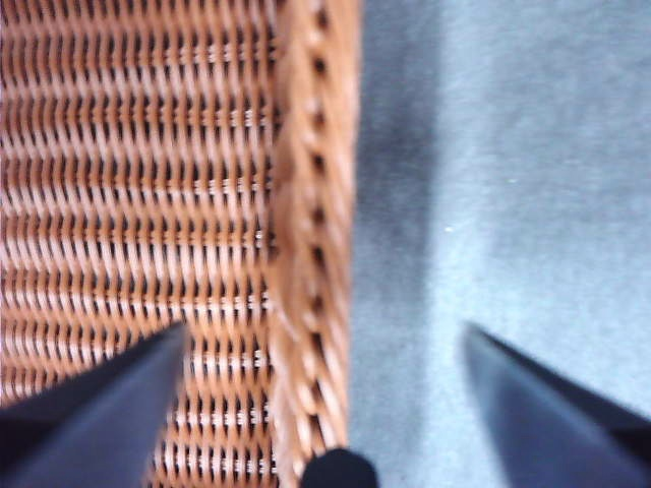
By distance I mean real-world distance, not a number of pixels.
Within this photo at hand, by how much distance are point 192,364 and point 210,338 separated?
0.044 feet

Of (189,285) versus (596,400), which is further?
(189,285)

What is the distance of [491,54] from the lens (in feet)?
0.49

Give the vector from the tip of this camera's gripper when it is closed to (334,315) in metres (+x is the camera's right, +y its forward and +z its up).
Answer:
(0.000, 0.004, 0.004)

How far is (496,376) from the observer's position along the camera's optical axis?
110 mm

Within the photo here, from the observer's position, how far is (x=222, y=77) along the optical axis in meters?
0.16

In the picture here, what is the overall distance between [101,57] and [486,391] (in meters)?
0.17

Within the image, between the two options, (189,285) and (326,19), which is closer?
(326,19)

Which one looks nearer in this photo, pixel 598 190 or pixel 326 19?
pixel 326 19

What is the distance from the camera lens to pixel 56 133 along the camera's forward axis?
17.9cm

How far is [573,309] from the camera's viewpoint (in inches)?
6.31

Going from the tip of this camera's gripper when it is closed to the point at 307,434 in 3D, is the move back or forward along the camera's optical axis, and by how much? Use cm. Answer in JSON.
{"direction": "forward", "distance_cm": 2.0}

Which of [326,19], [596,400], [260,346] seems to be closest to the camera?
[596,400]

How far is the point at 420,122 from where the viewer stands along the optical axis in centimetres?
15.8

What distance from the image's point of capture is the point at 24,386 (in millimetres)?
201

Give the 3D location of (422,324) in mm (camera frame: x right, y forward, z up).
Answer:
(33, 170, -31)

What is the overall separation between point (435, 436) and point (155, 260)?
128 mm

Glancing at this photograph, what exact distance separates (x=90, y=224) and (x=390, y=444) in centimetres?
14.6

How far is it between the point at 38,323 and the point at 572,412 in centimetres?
20.0

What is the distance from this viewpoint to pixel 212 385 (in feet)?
0.60

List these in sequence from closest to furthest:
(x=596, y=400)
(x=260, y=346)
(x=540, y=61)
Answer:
(x=596, y=400)
(x=540, y=61)
(x=260, y=346)

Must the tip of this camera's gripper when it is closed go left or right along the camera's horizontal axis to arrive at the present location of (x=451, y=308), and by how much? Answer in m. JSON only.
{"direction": "right", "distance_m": 0.043}

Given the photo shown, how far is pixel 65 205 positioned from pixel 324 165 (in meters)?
0.12

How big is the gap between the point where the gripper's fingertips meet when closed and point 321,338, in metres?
0.008

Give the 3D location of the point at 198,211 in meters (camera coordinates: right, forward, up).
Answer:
(-0.050, 0.172, 0.011)

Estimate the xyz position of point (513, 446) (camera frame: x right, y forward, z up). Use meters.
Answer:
(0.040, 0.104, -0.046)

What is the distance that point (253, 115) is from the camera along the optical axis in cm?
16.1
